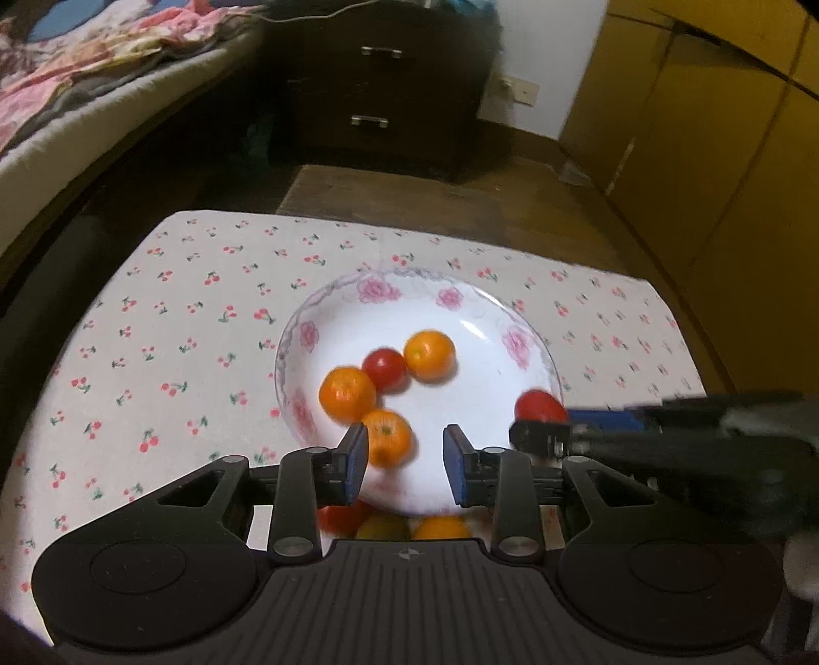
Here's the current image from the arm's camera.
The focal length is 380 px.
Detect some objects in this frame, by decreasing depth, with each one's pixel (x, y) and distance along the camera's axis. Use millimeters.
white wall socket: [521, 91]; 1143 mm
yellow wooden cabinet: [623, 68]; 820 mm
dark wooden drawer cabinet: [402, 84]; 802 mm
white floral plate: [500, 357]; 282 mm
orange fruit: [429, 355]; 246 mm
orange fruit: [346, 394]; 215 mm
orange fruit: [390, 435]; 207 mm

